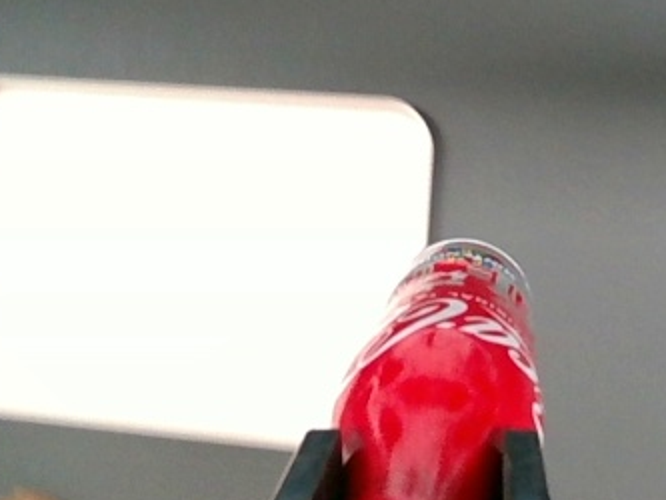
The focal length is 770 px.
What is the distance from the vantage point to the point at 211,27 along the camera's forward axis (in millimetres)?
603

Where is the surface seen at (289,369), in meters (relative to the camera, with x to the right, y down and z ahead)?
(-0.032, 0.091, 0.609)

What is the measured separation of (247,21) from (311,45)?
2.10 inches

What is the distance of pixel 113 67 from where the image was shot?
24.58 inches

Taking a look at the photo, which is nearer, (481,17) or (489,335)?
(489,335)

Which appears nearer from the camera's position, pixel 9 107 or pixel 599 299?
pixel 599 299

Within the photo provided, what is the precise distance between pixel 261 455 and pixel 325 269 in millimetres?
155

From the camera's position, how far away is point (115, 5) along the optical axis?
620 millimetres

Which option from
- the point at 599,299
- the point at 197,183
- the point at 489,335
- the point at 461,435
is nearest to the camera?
the point at 461,435

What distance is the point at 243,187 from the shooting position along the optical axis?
606mm

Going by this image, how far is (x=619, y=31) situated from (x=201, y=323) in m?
0.386

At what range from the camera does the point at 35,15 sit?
0.637 meters

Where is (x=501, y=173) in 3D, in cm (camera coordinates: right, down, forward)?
(12.4, -5.7, 55.8)

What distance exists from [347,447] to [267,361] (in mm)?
470

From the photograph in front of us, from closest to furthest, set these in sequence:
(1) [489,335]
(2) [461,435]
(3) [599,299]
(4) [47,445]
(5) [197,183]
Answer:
(2) [461,435], (1) [489,335], (3) [599,299], (5) [197,183], (4) [47,445]

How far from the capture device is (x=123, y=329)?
63.9 cm

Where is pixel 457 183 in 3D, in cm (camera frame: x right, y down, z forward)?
(9.2, -5.0, 56.7)

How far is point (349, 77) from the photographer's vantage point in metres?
0.580

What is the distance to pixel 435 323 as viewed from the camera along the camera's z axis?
16.8cm

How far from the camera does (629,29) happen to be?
527mm

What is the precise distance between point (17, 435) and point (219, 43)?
35.3 cm

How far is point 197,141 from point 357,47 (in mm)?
143

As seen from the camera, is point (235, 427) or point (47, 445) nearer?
point (235, 427)
